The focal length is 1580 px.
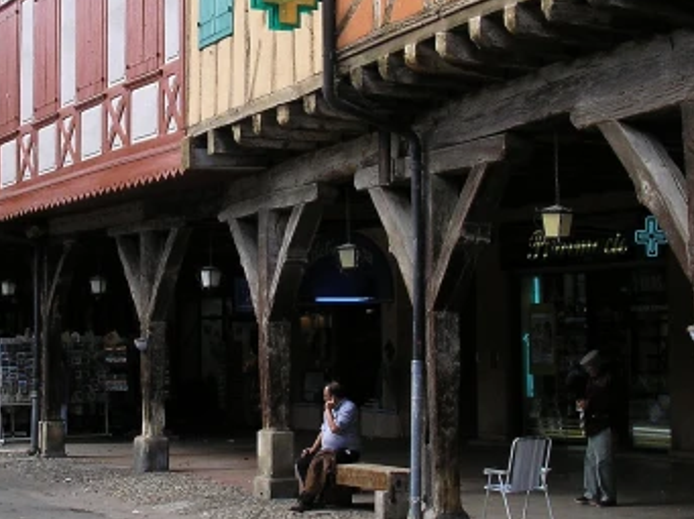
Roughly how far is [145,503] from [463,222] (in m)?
5.79

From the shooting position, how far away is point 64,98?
19.3 metres

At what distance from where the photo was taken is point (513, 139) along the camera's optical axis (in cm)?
1181

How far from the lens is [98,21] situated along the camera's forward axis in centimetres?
1835

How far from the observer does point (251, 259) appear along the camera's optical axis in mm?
16353

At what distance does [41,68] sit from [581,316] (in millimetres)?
7546

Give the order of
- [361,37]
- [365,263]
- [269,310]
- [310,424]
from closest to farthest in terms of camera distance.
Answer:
[361,37] → [269,310] → [365,263] → [310,424]

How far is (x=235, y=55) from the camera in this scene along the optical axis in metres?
14.8

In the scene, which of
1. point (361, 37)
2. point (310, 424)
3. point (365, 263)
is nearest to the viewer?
point (361, 37)

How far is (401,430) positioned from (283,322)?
750cm

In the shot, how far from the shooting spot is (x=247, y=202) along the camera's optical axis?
1640 cm

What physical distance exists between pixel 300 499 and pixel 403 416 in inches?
322

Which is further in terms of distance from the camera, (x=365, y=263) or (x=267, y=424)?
(x=365, y=263)

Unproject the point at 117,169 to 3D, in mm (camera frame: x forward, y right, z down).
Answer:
(17469, -2556, -993)

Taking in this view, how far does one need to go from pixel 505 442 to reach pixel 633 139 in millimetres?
11142

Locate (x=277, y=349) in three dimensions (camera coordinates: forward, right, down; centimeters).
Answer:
(1593, -70, 90)

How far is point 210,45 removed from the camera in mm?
15403

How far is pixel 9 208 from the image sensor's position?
21074mm

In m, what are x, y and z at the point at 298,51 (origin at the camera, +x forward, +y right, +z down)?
(13.59, -0.42, -1.79)

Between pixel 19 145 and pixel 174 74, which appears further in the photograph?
pixel 19 145

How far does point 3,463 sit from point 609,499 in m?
9.80

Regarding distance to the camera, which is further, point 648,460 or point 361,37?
point 648,460

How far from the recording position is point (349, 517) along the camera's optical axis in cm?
1423
